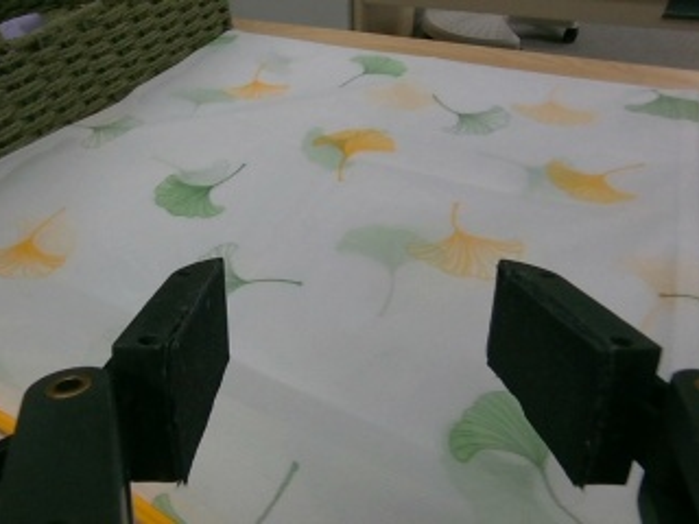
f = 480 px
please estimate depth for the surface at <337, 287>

22.7 cm

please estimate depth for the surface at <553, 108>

34.6 cm

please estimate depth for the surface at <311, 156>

31.0 cm

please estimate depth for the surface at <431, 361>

19.7 cm

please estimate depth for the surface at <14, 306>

22.1 cm

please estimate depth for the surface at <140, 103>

36.6 cm

